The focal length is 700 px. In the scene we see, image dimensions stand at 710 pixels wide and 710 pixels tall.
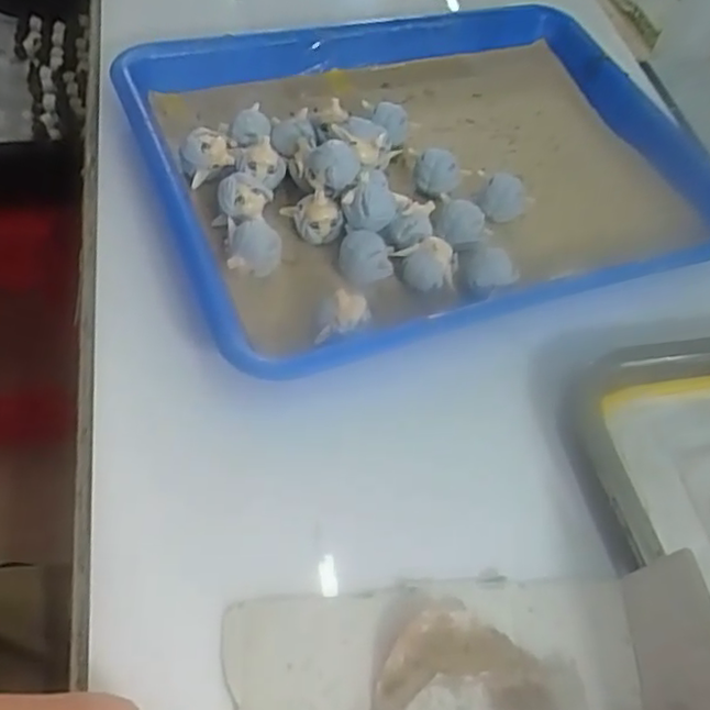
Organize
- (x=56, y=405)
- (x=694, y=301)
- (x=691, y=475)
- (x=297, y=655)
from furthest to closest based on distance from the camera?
(x=56, y=405) > (x=694, y=301) > (x=691, y=475) > (x=297, y=655)

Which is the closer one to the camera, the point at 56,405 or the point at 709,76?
the point at 709,76

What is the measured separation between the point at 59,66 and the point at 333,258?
0.68 m

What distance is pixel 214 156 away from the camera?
1.254ft

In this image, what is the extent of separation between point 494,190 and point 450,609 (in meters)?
0.23

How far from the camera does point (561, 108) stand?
529 millimetres

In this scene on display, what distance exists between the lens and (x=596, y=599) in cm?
29.6

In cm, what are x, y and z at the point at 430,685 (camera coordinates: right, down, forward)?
(2.8, 12.4, 26.4)

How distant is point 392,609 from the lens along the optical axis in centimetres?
28.1

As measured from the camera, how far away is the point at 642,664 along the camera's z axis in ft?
0.92

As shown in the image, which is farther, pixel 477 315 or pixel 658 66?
pixel 658 66

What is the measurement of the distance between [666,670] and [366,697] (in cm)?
11.5

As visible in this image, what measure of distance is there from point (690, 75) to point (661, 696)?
0.48 metres

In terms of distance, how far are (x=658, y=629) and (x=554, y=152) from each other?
1.142ft

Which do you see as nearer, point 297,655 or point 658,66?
point 297,655

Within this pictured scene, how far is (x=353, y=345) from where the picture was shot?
0.32 m

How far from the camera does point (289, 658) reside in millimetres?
265

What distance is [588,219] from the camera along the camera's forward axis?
0.42m

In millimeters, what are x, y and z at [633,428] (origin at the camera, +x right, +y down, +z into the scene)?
(137, 36, 346)

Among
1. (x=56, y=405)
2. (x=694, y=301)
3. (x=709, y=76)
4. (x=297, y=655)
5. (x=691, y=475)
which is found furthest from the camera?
(x=56, y=405)

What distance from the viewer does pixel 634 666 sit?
0.28 meters

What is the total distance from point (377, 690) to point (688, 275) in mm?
279

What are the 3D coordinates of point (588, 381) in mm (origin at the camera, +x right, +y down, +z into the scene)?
(116, 13, 348)
